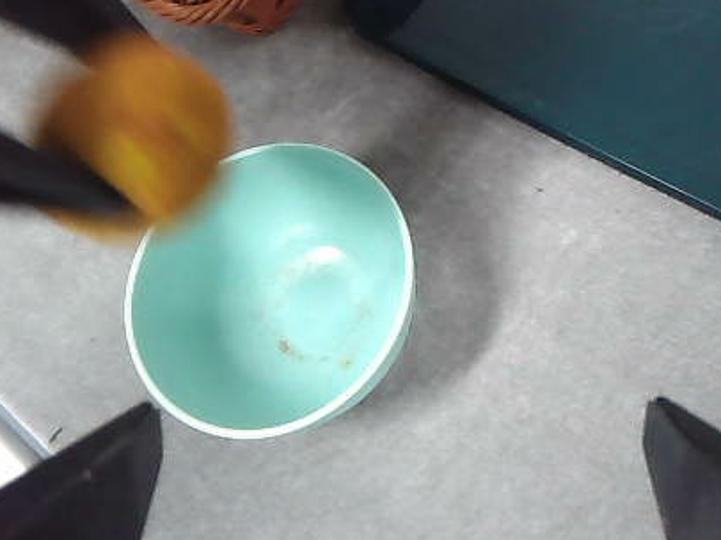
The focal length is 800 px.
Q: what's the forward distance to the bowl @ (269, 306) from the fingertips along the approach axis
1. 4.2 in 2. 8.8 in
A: 2. 8.8 in
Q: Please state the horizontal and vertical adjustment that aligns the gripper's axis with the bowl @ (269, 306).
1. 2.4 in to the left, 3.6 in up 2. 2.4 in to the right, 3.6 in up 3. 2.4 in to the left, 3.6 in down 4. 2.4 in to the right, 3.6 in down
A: 3. 2.4 in to the left, 3.6 in down
